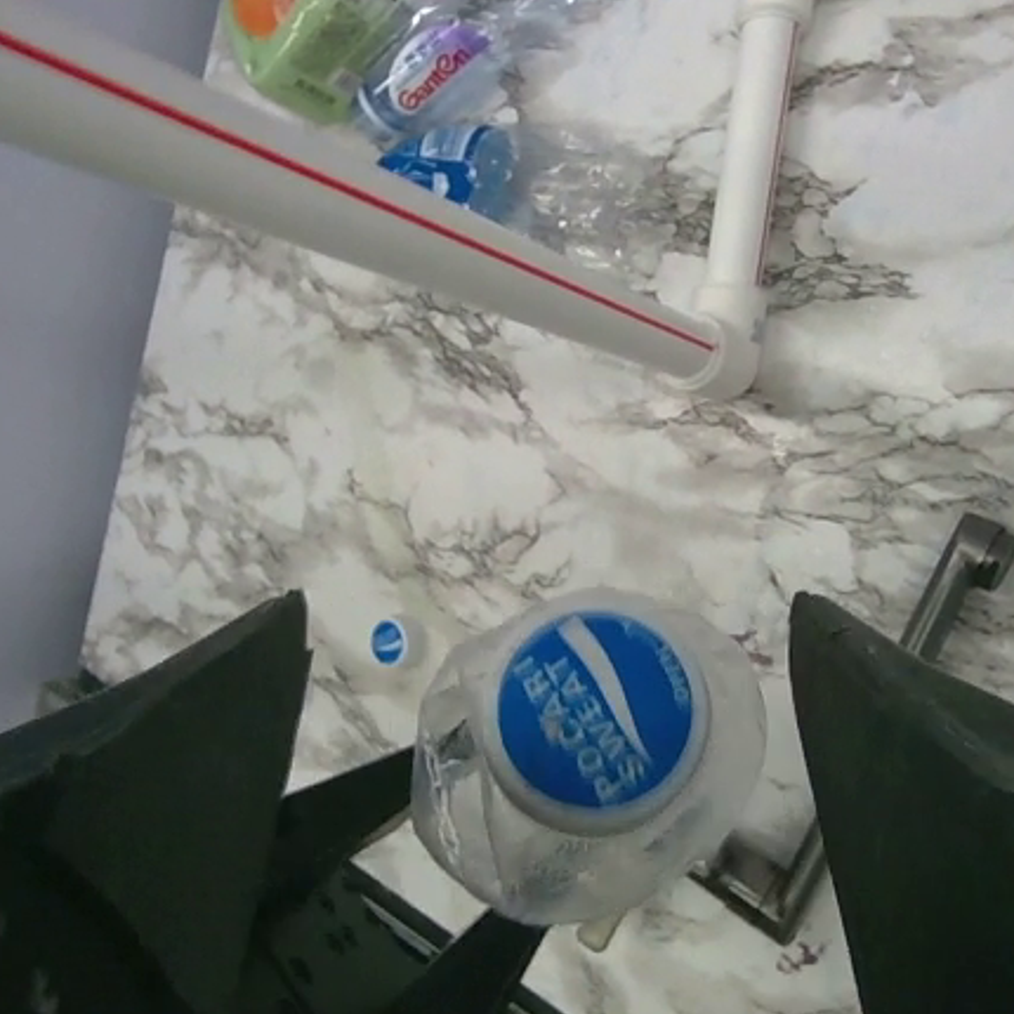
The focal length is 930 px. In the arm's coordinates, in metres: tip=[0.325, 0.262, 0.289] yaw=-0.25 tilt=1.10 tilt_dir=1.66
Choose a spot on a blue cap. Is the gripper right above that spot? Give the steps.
Blue cap: pixel (602, 703)
Spot straight below the gripper: (931, 614)
Offset right in the image ≈ 0.027 m (as if seen from straight overhead; perspective puts the point's pixel left of the landing spot)
Offset up in the image ≈ -0.010 m
Image right, in the arm's axes = (cos(yaw), sin(yaw)) = (cos(-0.25), sin(-0.25)) = (0.969, -0.247)
Image up, in the arm's axes = (-sin(yaw), cos(yaw)) = (0.247, 0.969)
Move = offset right × image right + offset up × image up = 0.027 × (0.969, -0.247) + (-0.010) × (0.247, 0.969) = (0.024, -0.016) m
Goal = tip + move = (0.325, 0.262) + (0.024, -0.016) = (0.349, 0.246) m
Distance to move = √(0.024² + (-0.016)²) = 0.029 m
Lined up (within 0.02 m)? 0.029 ≥ 0.02, so no
